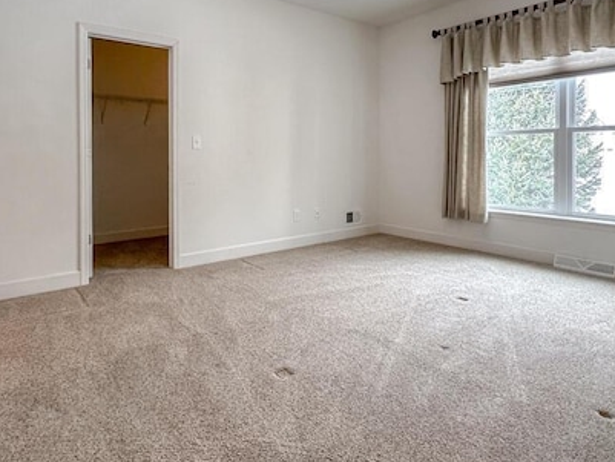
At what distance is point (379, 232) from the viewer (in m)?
5.55

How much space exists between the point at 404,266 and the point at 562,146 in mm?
1809

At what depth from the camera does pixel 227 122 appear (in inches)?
158

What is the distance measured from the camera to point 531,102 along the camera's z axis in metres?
4.10

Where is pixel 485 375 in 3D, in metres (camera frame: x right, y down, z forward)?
(0.81, 0.64, 2.07)

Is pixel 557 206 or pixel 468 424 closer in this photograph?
pixel 468 424

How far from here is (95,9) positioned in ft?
10.2

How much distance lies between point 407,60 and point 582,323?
347cm

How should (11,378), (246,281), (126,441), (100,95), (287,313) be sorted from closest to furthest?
(126,441), (11,378), (287,313), (246,281), (100,95)

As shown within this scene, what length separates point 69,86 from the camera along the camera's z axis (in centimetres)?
305

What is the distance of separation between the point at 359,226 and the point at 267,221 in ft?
4.58

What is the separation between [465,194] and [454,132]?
0.66 metres

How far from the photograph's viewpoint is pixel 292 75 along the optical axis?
446 cm

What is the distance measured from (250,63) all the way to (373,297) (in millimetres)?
2575

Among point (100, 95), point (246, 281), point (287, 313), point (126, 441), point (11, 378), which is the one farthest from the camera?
point (100, 95)

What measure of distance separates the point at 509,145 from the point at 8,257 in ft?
14.8

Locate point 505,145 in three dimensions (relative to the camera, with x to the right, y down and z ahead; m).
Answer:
(2.00, -0.90, 4.35)

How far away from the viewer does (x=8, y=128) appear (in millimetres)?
2838

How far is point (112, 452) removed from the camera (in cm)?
149

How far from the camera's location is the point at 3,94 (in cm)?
279

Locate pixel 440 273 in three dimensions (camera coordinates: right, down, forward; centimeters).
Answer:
(113, 34, 375)

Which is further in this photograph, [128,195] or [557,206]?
[128,195]

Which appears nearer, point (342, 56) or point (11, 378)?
point (11, 378)
